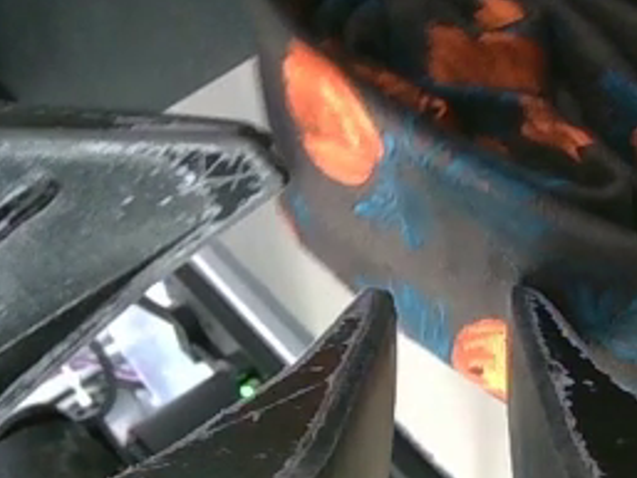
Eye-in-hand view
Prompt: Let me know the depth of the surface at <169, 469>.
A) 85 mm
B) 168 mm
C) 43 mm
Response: A)

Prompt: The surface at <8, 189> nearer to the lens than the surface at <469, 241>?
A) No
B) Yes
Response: A)

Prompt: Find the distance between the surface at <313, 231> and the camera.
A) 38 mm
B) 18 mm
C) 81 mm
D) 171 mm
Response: D)

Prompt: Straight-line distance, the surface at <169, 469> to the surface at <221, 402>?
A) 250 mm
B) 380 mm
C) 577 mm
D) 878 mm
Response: B)

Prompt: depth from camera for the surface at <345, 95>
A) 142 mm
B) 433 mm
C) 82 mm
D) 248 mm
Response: A)

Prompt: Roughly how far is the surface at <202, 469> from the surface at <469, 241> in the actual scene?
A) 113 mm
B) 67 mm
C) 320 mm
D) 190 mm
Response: B)

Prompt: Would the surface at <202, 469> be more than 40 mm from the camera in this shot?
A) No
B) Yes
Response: B)

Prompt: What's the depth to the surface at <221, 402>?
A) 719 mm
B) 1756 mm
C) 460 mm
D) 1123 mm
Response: C)

